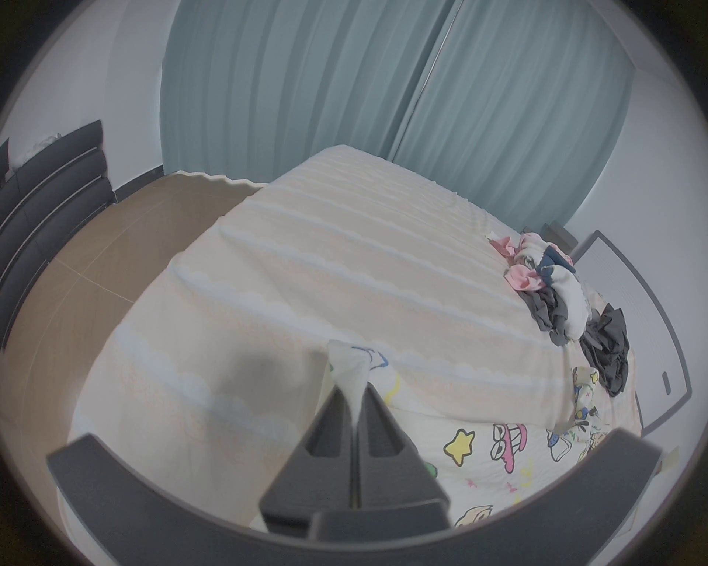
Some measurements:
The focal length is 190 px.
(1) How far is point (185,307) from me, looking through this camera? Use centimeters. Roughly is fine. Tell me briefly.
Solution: From the lens, point (185,307) is about 12 centimeters away.
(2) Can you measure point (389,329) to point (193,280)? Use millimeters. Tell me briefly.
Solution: In the real scene, point (389,329) and point (193,280) are separated by 183 millimeters, point to point.
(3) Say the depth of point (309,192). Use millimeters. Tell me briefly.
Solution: From where the picture was taken, point (309,192) is about 320 millimeters away.
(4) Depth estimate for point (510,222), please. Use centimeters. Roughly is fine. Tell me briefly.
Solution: The estimated depth of point (510,222) from the camera is 125 centimeters.
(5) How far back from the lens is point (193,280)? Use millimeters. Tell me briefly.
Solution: Point (193,280) has a depth from the camera of 140 millimeters.
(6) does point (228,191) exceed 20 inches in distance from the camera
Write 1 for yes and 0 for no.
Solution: 1
